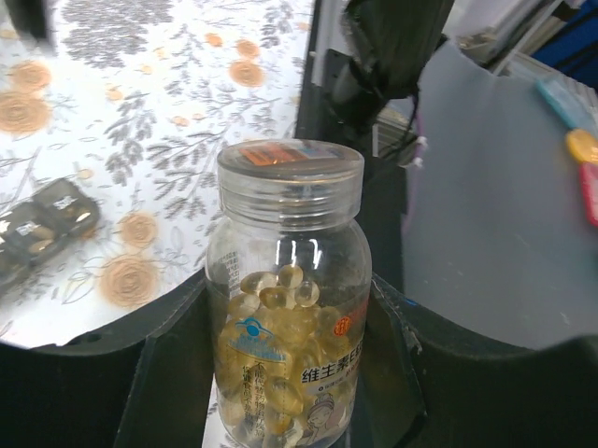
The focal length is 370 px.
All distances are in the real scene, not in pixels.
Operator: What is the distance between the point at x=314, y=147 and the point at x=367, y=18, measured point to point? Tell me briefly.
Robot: approx 262 mm
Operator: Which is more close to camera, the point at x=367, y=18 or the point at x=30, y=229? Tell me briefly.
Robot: Going with the point at x=30, y=229.
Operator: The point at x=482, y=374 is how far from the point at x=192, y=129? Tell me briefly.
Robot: approx 345 mm
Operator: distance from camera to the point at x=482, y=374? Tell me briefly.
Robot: Approximately 46 mm.
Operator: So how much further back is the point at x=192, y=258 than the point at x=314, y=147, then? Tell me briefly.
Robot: Looks like 192 mm.
